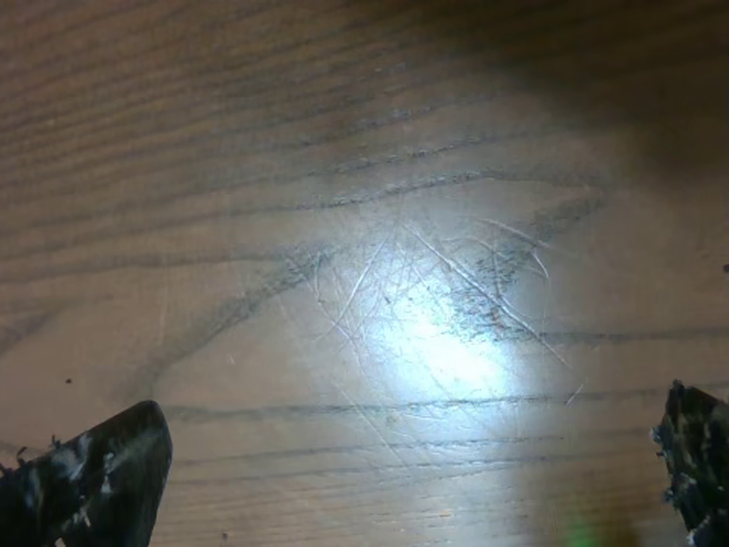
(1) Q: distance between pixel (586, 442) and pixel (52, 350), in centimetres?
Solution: About 20.3cm apart.
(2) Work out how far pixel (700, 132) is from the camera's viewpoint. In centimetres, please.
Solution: Estimated at 12.1cm.
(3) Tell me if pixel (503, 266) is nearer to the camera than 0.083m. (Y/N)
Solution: N.
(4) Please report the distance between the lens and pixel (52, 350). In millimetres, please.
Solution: Pixel (52, 350) sits about 199mm away.
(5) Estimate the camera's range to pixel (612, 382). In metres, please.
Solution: Its depth is about 0.156m.
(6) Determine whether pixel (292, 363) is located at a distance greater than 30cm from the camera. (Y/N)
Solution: N.
